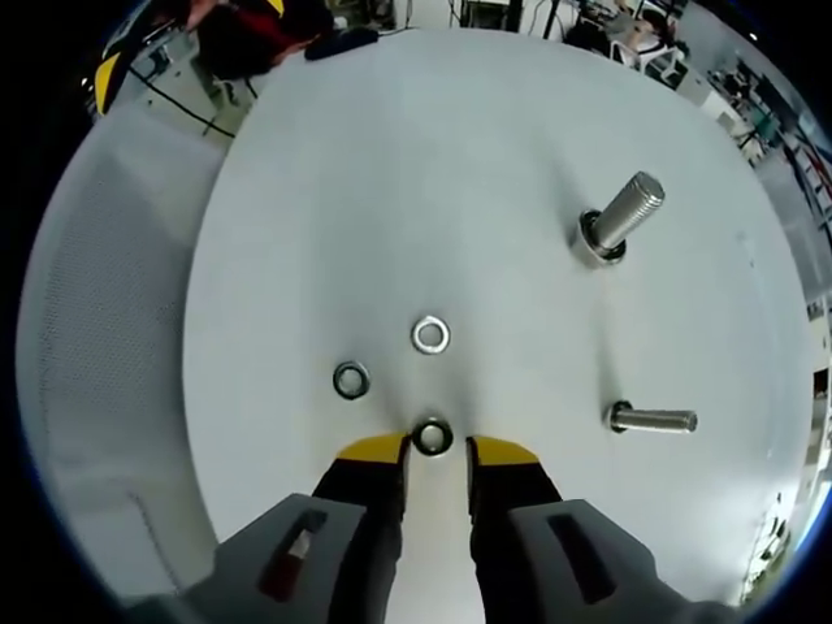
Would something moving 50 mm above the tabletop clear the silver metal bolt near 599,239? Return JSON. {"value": false}
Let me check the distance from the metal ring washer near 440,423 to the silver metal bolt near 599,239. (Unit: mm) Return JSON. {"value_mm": 129}
